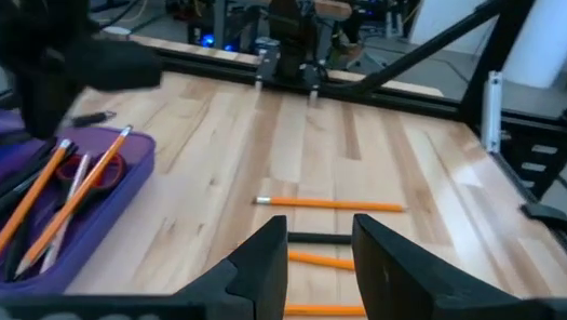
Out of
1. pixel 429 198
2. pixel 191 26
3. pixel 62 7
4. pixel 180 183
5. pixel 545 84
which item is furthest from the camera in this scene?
pixel 545 84

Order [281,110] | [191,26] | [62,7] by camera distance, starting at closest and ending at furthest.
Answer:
[62,7]
[281,110]
[191,26]

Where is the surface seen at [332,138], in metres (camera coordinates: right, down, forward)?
(0.076, -0.032, 0.546)

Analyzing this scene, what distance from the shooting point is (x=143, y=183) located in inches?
15.04

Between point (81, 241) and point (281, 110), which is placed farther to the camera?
point (281, 110)

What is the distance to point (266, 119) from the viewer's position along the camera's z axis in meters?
0.57

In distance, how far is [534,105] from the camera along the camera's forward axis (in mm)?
3094

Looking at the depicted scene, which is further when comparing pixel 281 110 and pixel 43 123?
pixel 281 110

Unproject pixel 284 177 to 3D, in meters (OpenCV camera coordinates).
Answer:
(0.002, 0.023, 0.441)

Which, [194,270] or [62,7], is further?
[194,270]

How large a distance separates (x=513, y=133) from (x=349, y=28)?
6.714ft

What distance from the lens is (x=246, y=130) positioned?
0.53m

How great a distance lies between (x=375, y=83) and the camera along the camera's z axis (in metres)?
0.67

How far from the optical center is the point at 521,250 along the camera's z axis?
0.39 m

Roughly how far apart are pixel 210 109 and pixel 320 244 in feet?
1.03

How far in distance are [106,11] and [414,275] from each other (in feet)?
14.01

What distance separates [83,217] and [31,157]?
0.372 ft

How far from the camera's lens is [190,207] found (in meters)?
0.37

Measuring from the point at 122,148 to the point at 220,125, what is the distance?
0.16m

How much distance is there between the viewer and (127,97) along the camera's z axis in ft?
1.84

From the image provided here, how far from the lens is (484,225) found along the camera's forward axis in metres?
0.41

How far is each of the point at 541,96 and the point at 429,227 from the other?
384.6 cm

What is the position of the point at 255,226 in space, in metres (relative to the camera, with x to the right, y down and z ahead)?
(-0.029, 0.069, 0.361)
